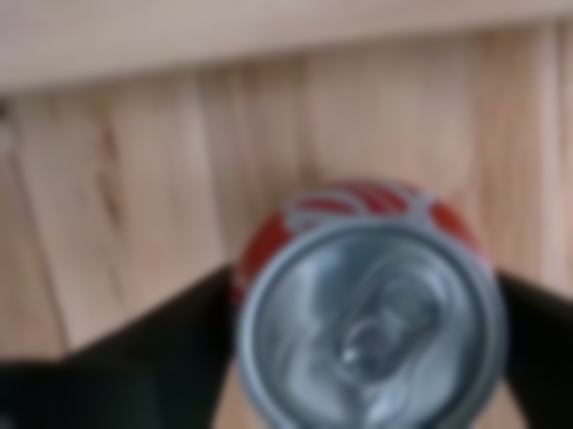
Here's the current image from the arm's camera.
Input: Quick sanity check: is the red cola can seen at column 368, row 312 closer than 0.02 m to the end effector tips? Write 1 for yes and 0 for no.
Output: 0
